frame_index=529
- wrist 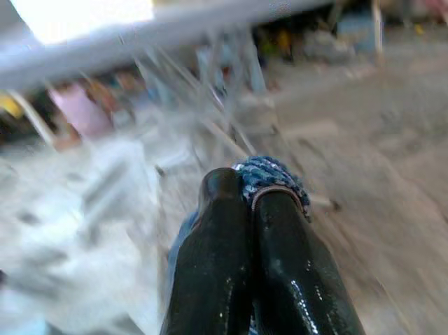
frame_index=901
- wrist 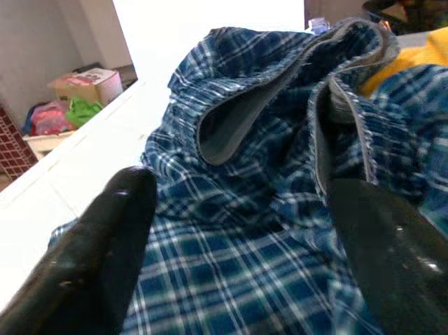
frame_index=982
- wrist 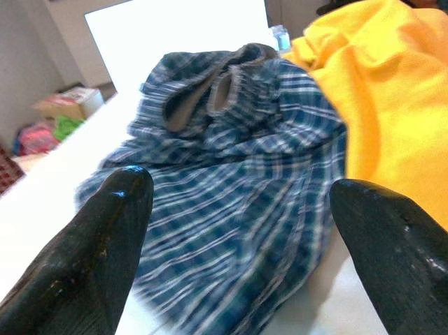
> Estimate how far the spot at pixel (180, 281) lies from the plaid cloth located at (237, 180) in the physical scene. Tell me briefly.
Roughly 10 centimetres in a straight line.
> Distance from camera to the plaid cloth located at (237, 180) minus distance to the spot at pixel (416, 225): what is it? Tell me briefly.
Estimated 17 centimetres.
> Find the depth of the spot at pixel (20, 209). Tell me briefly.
That's 27 centimetres.
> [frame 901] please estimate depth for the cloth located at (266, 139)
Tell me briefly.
Maybe 17 centimetres.
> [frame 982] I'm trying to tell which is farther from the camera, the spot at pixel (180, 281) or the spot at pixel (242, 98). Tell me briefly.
The spot at pixel (242, 98), it's more distant.
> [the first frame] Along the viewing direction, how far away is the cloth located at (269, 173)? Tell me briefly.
Roughly 9 centimetres.
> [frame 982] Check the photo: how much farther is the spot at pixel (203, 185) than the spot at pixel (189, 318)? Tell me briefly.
11 centimetres more distance.
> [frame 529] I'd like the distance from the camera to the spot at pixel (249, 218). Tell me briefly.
Around 7 centimetres.
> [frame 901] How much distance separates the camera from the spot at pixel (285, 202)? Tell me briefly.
Approximately 15 centimetres.
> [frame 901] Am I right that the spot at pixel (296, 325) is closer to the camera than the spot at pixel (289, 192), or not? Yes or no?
Yes.
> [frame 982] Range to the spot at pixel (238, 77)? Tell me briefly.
Somewhere near 24 centimetres.
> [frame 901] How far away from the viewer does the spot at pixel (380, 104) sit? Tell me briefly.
Estimated at 16 centimetres.
